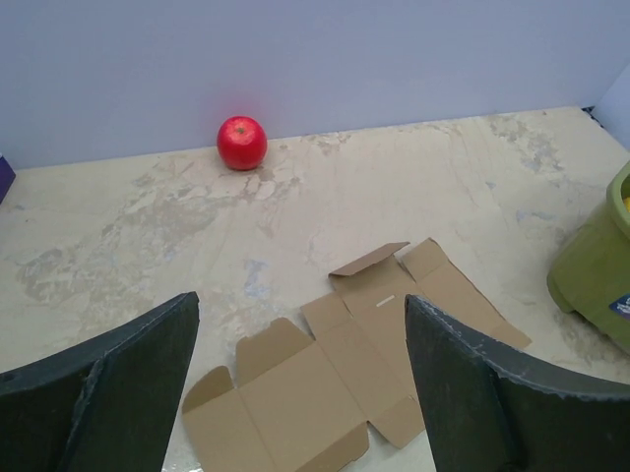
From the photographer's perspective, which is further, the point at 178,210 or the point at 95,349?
the point at 178,210

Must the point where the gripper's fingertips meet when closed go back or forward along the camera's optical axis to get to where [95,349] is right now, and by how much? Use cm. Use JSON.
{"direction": "back", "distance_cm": 5.9}

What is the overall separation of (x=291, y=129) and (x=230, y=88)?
12.7cm

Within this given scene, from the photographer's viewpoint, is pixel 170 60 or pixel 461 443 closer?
pixel 461 443

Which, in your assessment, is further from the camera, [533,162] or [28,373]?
[533,162]

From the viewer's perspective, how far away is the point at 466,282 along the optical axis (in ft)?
1.70

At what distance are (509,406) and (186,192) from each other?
22.01 inches

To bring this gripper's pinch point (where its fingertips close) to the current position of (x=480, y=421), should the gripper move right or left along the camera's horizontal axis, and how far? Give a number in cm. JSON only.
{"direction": "right", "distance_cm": 4.2}

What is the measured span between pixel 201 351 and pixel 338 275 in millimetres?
191

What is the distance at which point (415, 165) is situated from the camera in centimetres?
65.2

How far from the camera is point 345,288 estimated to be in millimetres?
496

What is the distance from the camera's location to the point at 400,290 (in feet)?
1.65

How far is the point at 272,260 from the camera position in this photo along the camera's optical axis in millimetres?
511

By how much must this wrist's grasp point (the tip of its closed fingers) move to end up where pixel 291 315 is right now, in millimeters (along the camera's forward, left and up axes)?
(319, 28, -68)

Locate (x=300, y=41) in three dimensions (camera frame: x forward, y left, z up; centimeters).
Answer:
(54.1, 2.9, 28.0)

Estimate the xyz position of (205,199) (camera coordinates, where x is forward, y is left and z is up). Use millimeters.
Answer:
(562, 170, 59)

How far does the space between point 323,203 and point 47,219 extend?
14.97 inches

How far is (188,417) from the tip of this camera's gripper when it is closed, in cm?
31.4

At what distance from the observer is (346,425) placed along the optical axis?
399 mm

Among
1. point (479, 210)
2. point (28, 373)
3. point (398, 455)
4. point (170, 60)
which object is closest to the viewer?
point (28, 373)

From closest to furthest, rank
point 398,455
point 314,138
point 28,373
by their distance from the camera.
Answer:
point 28,373
point 398,455
point 314,138

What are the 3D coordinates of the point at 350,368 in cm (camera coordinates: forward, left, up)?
(43.5, -3.4, -14.7)

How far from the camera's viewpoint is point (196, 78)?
53.9 cm

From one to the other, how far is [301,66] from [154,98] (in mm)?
219

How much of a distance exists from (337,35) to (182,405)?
51.8 centimetres

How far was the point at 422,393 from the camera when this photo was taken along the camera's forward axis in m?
0.12

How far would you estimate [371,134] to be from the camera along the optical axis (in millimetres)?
691
